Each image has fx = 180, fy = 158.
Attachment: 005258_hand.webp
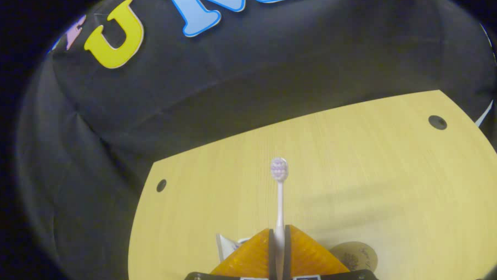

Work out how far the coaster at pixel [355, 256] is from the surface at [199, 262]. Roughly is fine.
roughly 32 centimetres
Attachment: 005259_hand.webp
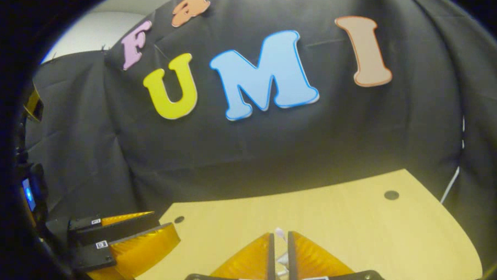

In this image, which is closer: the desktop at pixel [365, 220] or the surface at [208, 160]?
the desktop at pixel [365, 220]
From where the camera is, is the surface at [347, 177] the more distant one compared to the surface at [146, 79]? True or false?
false
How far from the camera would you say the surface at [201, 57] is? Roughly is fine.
roughly 61 centimetres
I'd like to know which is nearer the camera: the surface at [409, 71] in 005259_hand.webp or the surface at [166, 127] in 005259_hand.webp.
the surface at [409, 71] in 005259_hand.webp
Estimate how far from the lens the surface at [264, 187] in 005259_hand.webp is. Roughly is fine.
roughly 70 centimetres
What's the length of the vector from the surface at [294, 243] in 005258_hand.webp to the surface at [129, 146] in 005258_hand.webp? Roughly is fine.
roughly 76 centimetres
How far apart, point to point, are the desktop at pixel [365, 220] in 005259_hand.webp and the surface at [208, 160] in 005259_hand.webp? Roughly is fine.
roughly 64 centimetres
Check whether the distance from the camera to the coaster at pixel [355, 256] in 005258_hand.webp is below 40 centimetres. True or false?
true
